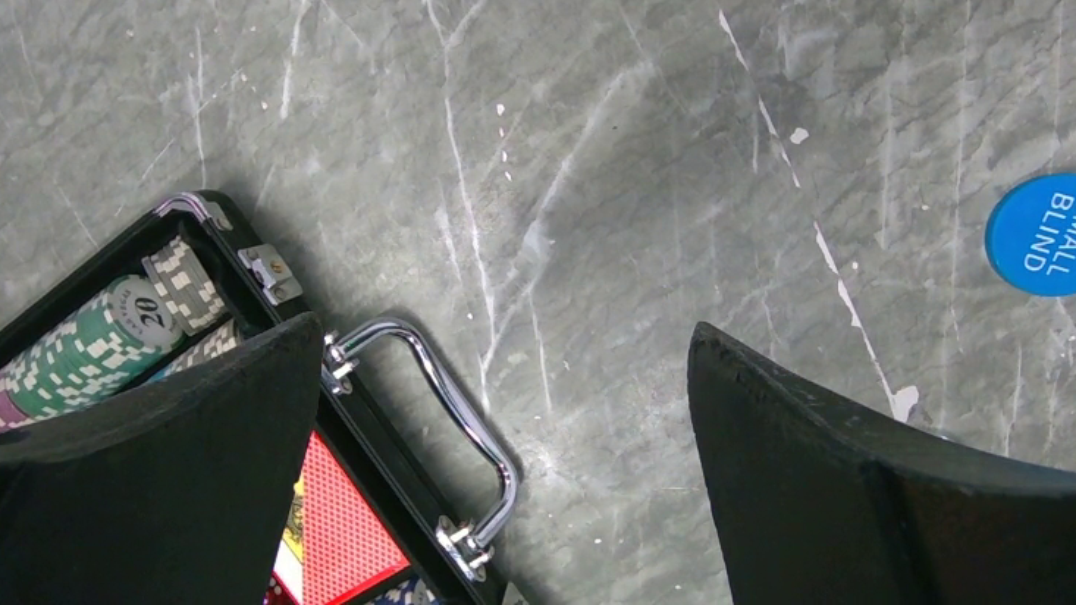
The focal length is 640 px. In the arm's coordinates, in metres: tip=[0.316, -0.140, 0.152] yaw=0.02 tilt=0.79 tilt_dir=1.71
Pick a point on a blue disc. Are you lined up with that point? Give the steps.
Blue disc: pixel (1057, 226)
Where the gripper would land if lowered vertically: (555, 264)
Gap right in the image ≈ 0.204 m
Gap up in the image ≈ 0.022 m
Image right, in the arm's axes = (cos(yaw), sin(yaw)) = (cos(0.02), sin(0.02)) = (1.000, 0.020)
Image up, in the arm's axes = (-sin(yaw), cos(yaw)) = (-0.020, 1.000)
Move = gap right · image right + gap up · image up = 0.204 · (1.000, 0.020) + 0.022 · (-0.020, 1.000) = (0.204, 0.026) m
Goal = tip + move = (0.316, -0.140) + (0.204, 0.026) = (0.520, -0.114) m
Length of the move = √(0.204² + 0.026²) = 0.206 m
Lined up (within 0.02 m)? 0.206 ≥ 0.02, so no
